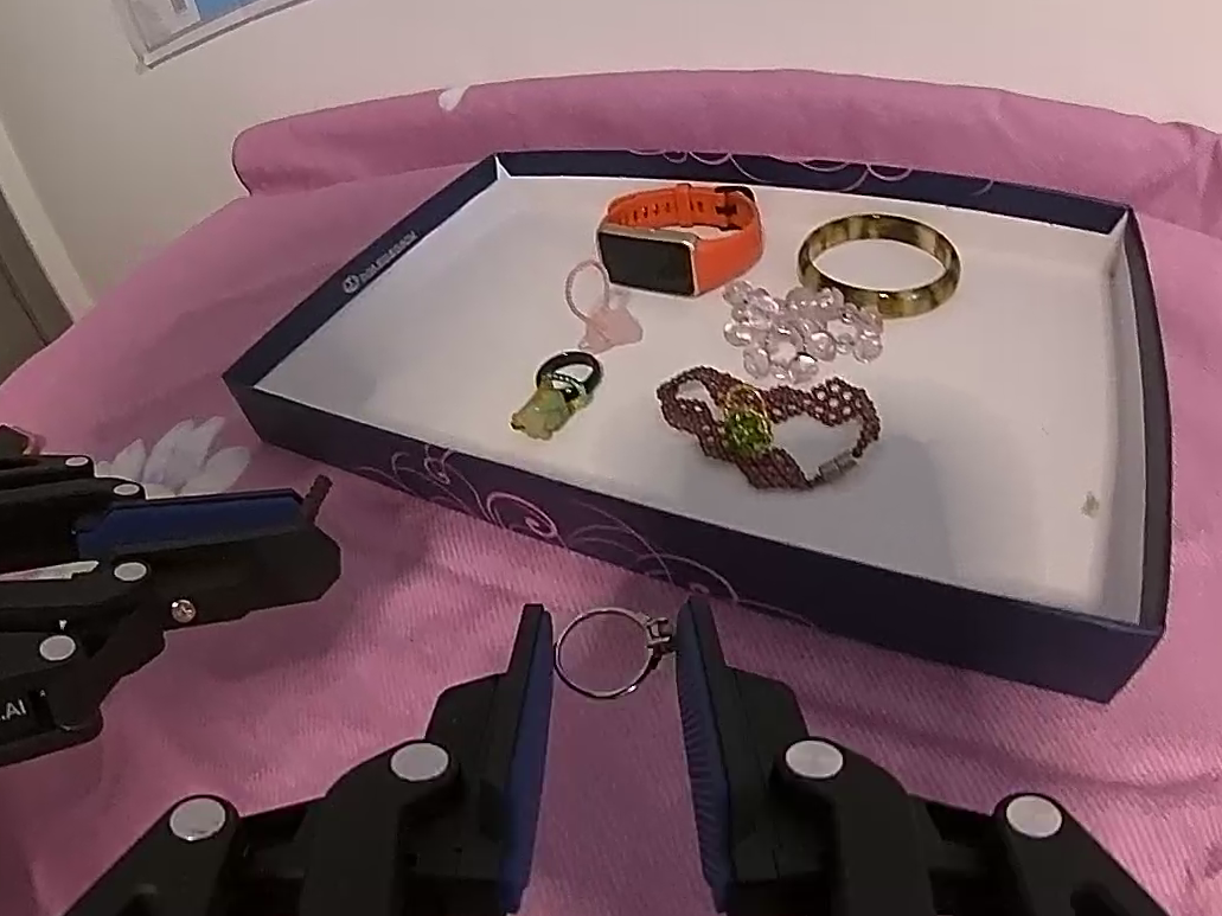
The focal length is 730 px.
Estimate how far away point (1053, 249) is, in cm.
23.5
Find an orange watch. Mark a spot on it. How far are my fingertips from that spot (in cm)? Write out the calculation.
Where the fingertips would meet: at (616, 646), depth ≈ 12.9 cm
Orange watch: at (648, 244), depth ≈ 25.9 cm
Ahead = object depth − fingertip depth = 25.9 − 12.9 = 13.0 cm
Right of the fingertips ≈ 1.3 cm
Down from the fingertips ≈ -11.0 cm
Total distance = √(ahead² + right² + down²) = √(13.0² + 1.3² + (-11.0)²) = 17.1 cm
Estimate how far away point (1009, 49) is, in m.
0.264
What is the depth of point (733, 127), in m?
0.345
